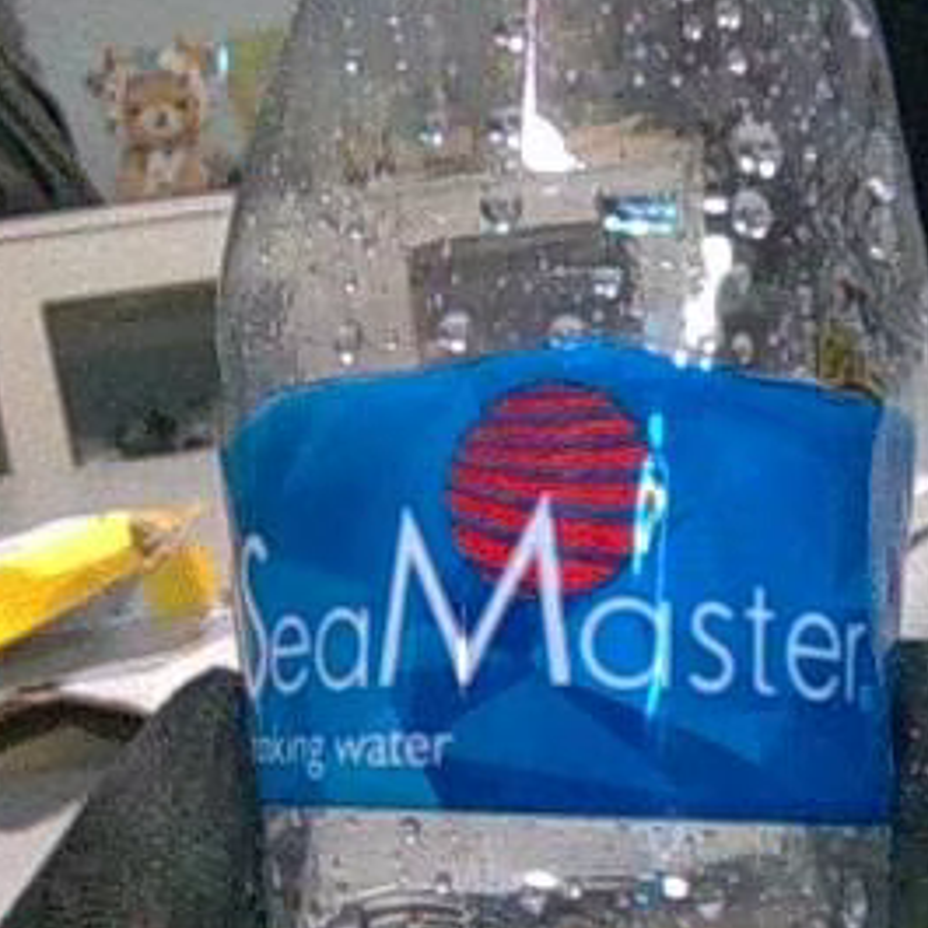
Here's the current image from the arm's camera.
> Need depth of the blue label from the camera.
About 7.8 centimetres
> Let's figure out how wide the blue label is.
About 2.6 centimetres
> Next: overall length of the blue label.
About 4.0 centimetres
